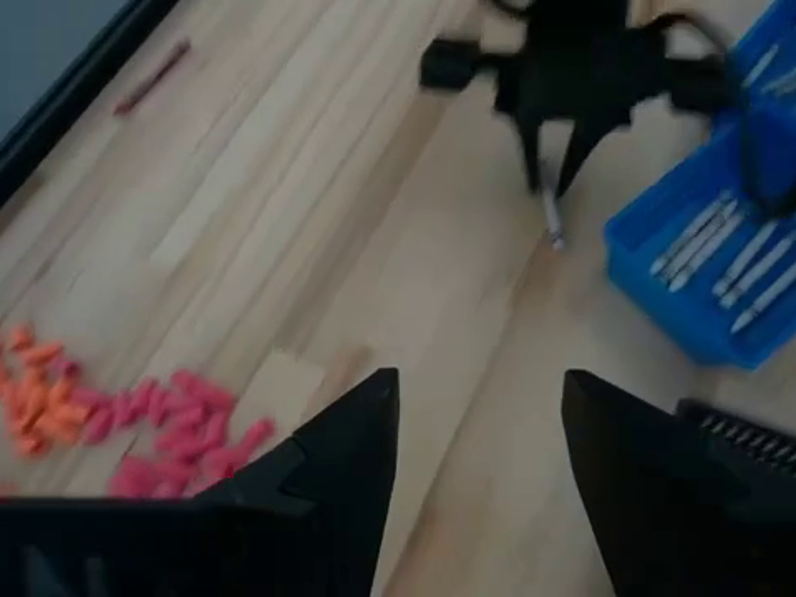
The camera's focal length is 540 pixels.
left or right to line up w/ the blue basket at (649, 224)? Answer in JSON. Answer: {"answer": "right"}
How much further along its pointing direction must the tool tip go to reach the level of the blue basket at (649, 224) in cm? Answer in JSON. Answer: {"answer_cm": 25.8}
